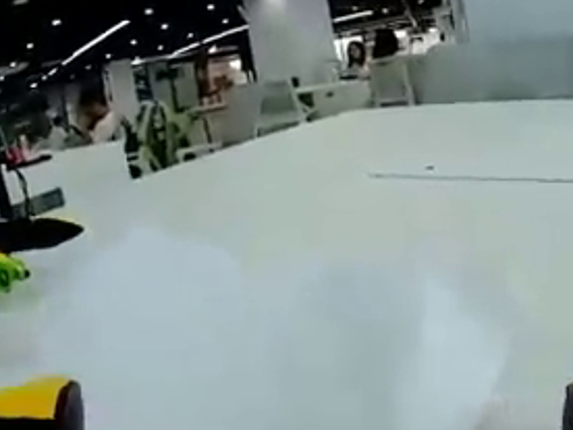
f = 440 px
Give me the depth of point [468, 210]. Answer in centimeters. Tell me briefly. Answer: The z-distance from the camera to point [468, 210] is 30.6 cm.
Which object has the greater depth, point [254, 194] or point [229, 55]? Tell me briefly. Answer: Out of point [254, 194] and point [229, 55], the one further from the camera is point [229, 55].
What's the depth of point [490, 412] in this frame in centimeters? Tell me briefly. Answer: Along the camera's viewing axis, point [490, 412] is 12.6 cm out.
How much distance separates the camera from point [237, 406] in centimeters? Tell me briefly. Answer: From where the picture was taken, point [237, 406] is about 15.4 cm away.
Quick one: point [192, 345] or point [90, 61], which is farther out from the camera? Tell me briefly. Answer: Seen from the camera, of point [90, 61] and point [192, 345] the further one is point [90, 61].
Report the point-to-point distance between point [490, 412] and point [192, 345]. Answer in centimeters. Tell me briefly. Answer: As the crow flies, point [490, 412] to point [192, 345] is 13.7 cm.
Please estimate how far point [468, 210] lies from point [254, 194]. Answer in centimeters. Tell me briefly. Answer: The direct distance between point [468, 210] and point [254, 194] works out to 24.3 cm.
